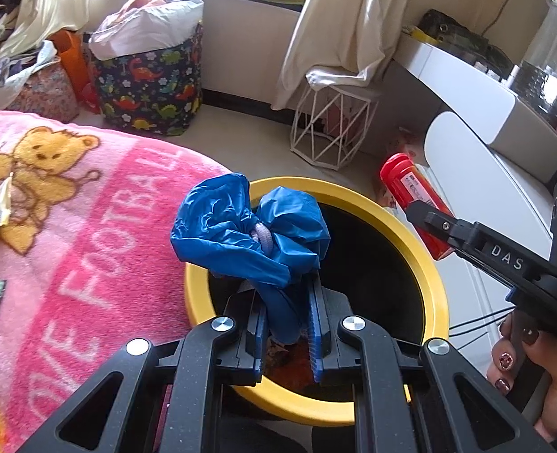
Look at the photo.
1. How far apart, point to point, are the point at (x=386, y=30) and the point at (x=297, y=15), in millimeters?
438
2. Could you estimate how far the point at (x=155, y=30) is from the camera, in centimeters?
76.9
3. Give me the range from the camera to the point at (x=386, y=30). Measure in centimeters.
89.7
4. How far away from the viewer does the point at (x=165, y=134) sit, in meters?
1.159
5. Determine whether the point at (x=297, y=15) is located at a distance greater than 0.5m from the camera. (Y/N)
Y.
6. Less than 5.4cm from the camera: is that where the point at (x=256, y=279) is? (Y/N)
N.
